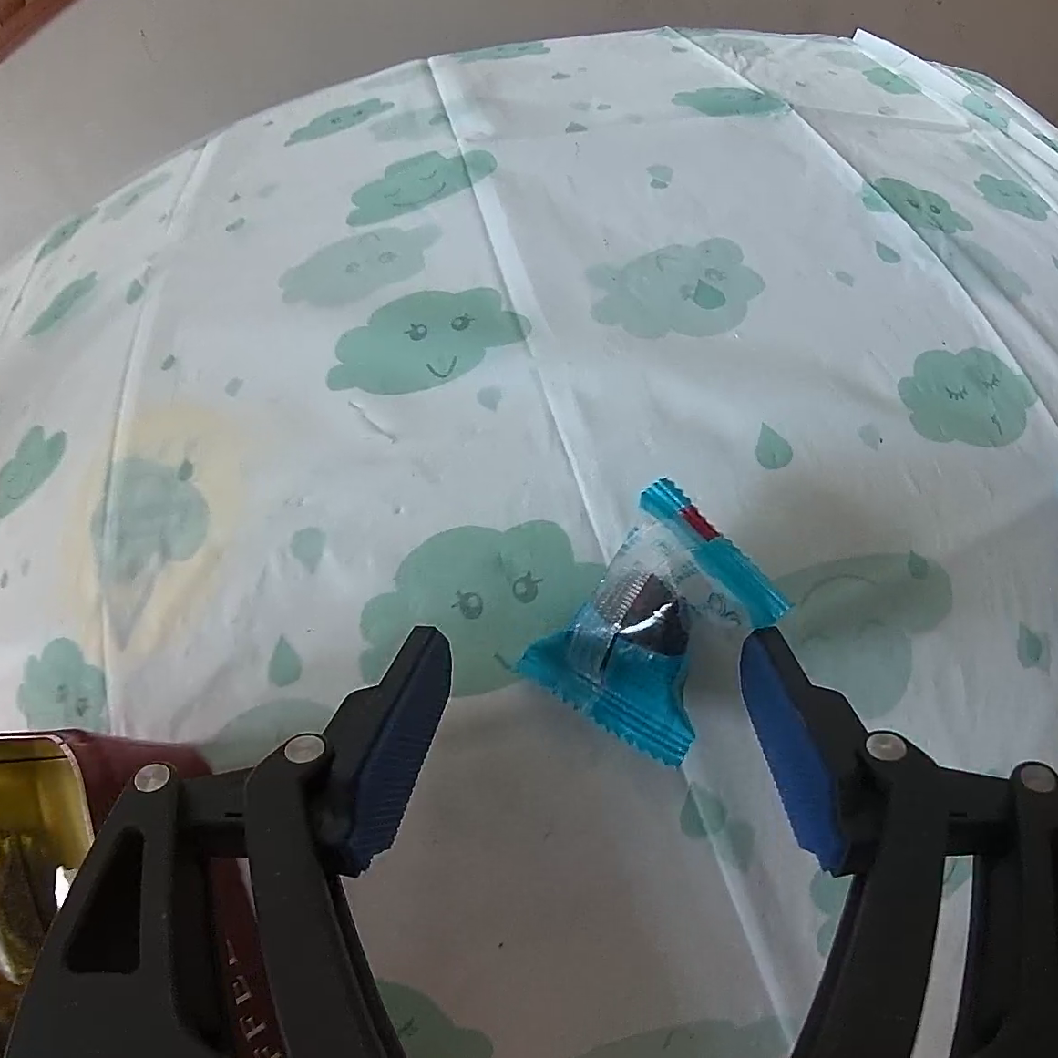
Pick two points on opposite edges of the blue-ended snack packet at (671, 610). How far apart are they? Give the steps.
Physical size ≈ 4.8 cm
Opposite edges: (593, 720), (724, 537)
Size in the image = √((724 − 593)² + (720 − 537)²) = 225 px
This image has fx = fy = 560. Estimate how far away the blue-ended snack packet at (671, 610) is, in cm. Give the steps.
Distance from the camera = focal length × physical size / size in the image = 560 × 4.8 / 225 = 11.9 cm
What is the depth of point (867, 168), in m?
0.231
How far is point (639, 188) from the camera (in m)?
0.212
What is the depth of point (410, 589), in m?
0.140
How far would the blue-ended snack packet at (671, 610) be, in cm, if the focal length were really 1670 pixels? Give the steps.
Distance from the camera = focal length × physical size / size in the image = 1670 × 4.8 / 225 = 35.6 cm
